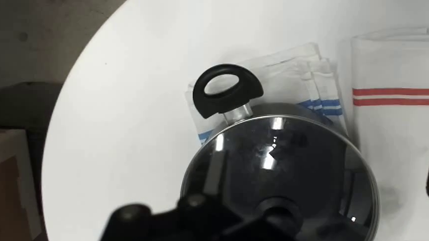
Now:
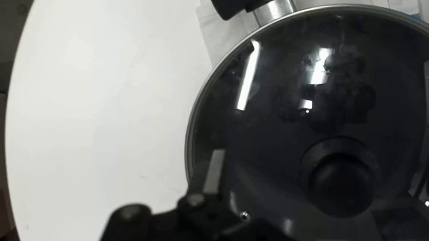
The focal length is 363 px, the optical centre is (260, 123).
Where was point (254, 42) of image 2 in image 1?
[223, 136]
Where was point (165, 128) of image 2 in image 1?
[163, 172]
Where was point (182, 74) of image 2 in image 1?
[175, 135]
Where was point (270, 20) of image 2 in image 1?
[234, 120]
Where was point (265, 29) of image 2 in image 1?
[230, 129]
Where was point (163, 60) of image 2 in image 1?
[161, 125]
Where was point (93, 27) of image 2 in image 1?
[110, 101]
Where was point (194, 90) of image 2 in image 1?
[184, 146]
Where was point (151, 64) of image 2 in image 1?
[152, 128]
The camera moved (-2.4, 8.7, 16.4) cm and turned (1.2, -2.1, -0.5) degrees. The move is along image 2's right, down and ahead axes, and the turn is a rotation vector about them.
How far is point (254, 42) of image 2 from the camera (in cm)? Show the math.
Match in image 1: (223, 136)
Lens distortion: small
Without the rotation = (223, 136) rotated by (-1.2, 2.1, 0.5) degrees = (236, 143)
Disparity in y = 143 − 42 = 101 px
Pixels from centre = 143 − 123 = 20 px
Depth = (focal length × move down − pixels from centre × move ahead) / disparity = (363 × 8.7 − 20 × 16.4) / 101 = (3158.1 − 328) / 101 = 2830.1 / 101 = 28.0 cm
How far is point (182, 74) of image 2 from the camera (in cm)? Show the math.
Match in image 1: (175, 135)
Lens distortion: small
Without the rotation = (175, 135) rotated by (-1.2, 2.1, 0.5) degrees = (189, 142)
Disparity in y = 142 − 74 = 68 px
Pixels from centre = 142 − 123 = 19 px
Depth = (focal length × move down − pixels from centre × move ahead) / disparity = (363 × 8.7 − 19 × 16.4) / 68 = (3158.1 − 311.6) / 68 = 2846.5 / 68 = 41.9 cm
